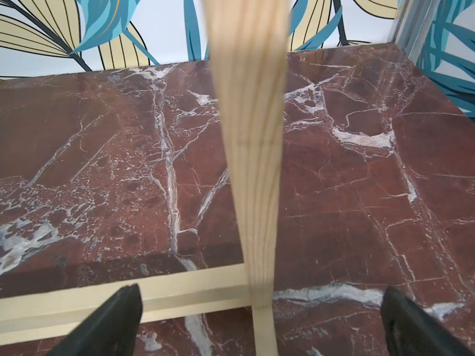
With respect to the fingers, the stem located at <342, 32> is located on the right.
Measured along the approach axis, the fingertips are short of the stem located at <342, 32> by 0.406 m.
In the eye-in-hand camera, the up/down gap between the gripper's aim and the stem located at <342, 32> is 0.076 m up.
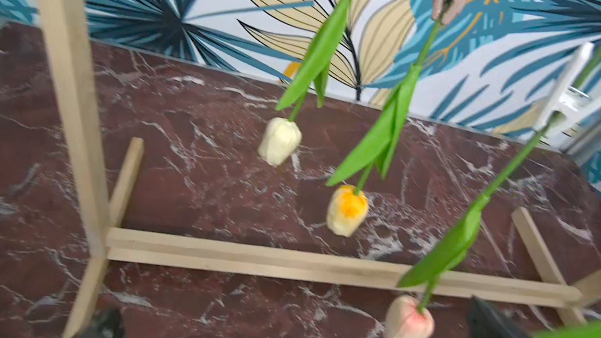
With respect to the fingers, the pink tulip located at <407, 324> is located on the right.
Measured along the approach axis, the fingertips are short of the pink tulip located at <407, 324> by 0.156 m.
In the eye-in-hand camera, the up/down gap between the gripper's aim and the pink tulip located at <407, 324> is 0.229 m down.
